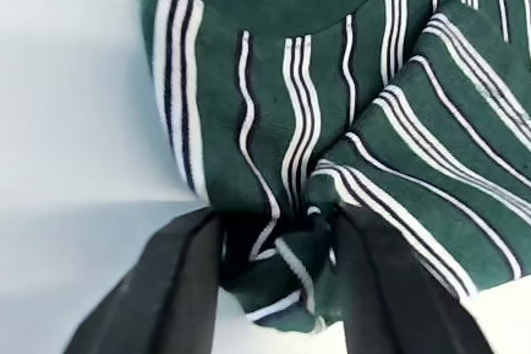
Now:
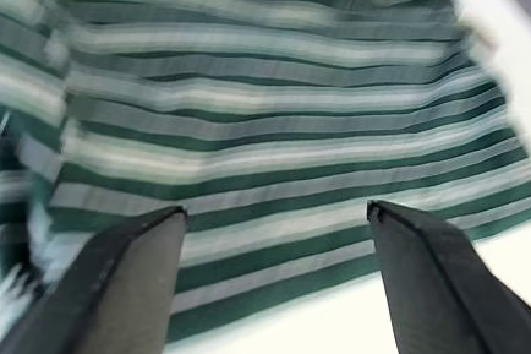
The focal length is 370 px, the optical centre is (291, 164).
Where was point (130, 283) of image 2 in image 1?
on the gripper
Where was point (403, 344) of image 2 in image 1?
on the gripper
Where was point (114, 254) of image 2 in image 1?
on the gripper
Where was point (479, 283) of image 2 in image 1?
on the gripper
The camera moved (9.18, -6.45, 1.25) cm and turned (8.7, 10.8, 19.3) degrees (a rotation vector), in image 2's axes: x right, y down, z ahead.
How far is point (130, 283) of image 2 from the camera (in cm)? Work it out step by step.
In image 1: it moves with the camera, so can't triangulate
Depth ≈ 6.8 cm
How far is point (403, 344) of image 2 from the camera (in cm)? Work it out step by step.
In image 1: it moves with the camera, so can't triangulate
Depth ≈ 8.4 cm
